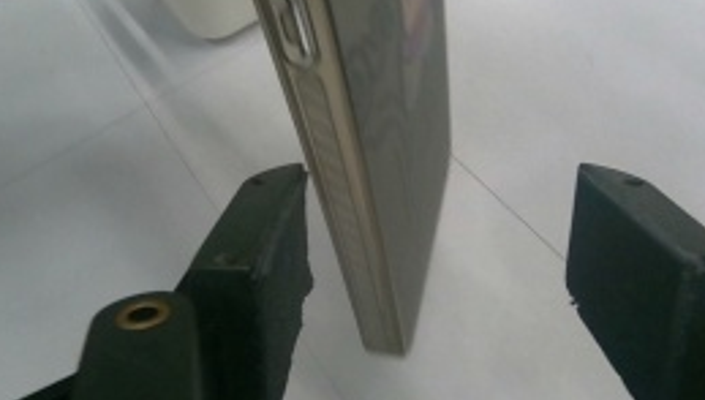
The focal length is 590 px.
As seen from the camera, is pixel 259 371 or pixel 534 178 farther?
pixel 534 178

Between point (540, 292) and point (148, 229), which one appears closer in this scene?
point (540, 292)

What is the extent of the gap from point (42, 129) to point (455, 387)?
23.7 centimetres

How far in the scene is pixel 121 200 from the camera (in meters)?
0.27

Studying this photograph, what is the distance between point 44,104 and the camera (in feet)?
1.02

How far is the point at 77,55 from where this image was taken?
1.084 ft

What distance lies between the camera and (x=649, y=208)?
8.5 cm

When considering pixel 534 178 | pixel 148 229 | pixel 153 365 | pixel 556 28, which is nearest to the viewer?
pixel 153 365

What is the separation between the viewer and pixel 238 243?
0.266 ft

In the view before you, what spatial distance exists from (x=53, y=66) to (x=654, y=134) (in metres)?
0.30

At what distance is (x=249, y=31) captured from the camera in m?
0.32

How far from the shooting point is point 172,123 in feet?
0.94

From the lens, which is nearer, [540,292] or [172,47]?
[540,292]

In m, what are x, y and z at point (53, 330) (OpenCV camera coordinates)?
(-0.115, 0.050, 0.237)

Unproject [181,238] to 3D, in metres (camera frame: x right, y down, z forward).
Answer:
(-0.070, 0.016, 0.250)

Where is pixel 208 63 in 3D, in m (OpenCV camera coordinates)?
(-0.074, -0.070, 0.307)

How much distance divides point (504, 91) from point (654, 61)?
0.07 meters

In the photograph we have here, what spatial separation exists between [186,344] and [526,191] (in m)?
0.19

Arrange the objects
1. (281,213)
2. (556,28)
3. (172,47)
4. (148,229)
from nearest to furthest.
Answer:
(281,213) < (148,229) < (556,28) < (172,47)

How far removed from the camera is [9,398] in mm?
224

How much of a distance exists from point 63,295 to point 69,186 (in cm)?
5.7

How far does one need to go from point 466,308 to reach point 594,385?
0.158ft

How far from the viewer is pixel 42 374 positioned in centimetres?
22.7
